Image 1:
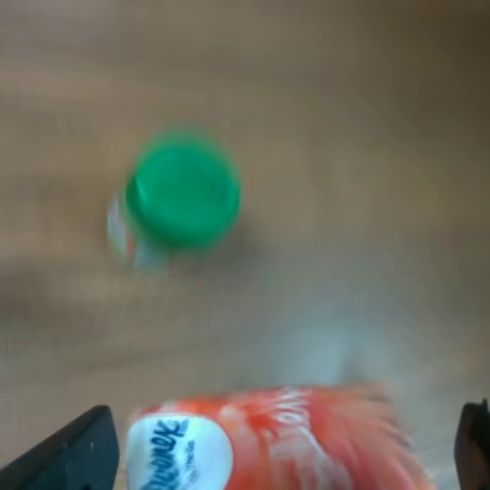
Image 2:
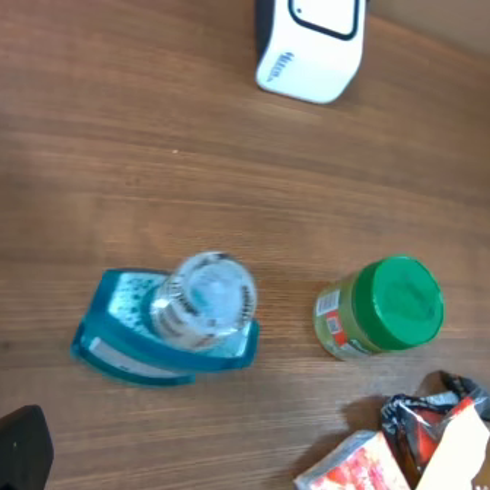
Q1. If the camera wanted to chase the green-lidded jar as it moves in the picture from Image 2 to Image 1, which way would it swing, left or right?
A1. left

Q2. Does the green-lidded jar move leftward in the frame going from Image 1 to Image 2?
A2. no

